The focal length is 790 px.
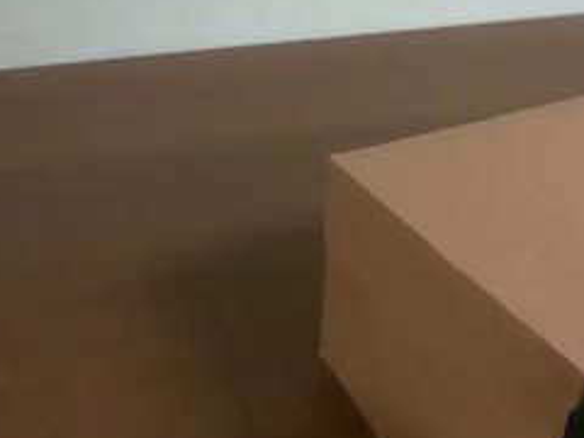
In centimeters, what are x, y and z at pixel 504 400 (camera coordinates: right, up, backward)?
(5.8, -4.9, -23.2)

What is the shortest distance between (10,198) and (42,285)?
87 mm

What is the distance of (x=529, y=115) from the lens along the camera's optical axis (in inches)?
12.62

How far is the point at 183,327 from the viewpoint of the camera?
367 millimetres

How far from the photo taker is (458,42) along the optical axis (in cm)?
64.1

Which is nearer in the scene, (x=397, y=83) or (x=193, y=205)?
(x=193, y=205)

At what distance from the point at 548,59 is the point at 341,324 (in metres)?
0.377

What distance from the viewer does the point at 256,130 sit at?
520mm

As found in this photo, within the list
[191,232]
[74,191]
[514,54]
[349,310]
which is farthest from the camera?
[514,54]

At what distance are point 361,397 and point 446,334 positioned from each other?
8.4cm

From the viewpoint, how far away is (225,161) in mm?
487

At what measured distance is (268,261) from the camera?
0.407m

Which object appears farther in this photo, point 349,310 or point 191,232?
point 191,232

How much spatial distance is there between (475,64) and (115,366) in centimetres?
38.2

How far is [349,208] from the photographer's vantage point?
0.290 m

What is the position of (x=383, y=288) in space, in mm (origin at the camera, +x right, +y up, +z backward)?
(30, -23, -282)

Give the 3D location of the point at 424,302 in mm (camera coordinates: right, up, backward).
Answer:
(41, -26, -258)

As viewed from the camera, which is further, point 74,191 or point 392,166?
point 74,191

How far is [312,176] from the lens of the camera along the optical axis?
0.473 meters

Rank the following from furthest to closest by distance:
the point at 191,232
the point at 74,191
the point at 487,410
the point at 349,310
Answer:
the point at 74,191, the point at 191,232, the point at 349,310, the point at 487,410

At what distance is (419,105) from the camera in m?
0.548

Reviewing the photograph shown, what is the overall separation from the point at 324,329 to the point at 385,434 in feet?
0.162

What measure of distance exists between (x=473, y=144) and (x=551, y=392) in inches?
4.45
